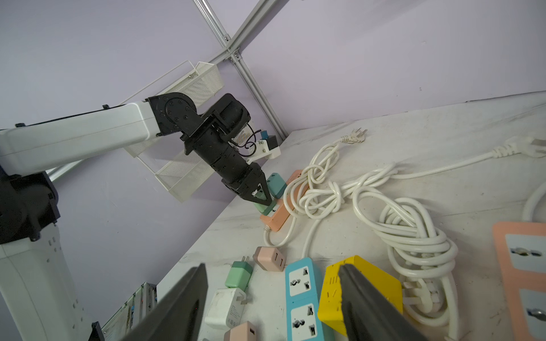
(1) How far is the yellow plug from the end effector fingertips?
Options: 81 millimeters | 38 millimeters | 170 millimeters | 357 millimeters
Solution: 170 millimeters
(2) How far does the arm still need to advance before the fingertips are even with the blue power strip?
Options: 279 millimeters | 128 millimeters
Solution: 128 millimeters
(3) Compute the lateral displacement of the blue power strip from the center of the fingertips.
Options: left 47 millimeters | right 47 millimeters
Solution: right 47 millimeters
